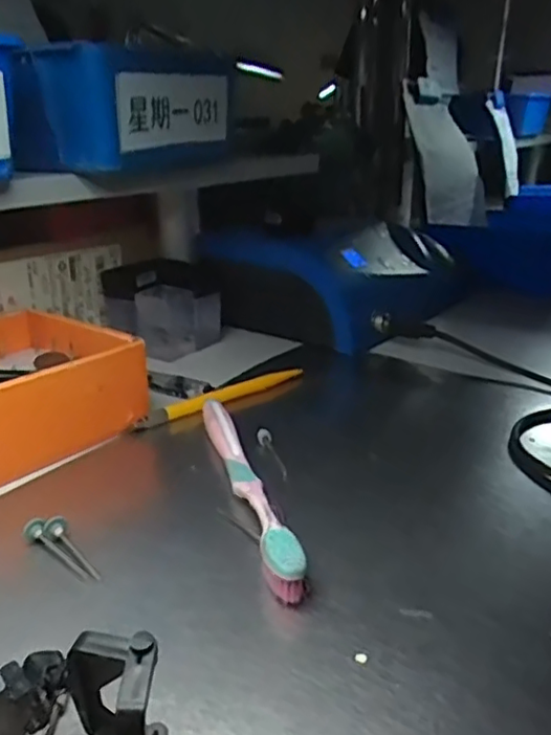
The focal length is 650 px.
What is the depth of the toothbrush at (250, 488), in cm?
31.3
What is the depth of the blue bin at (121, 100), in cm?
41.3
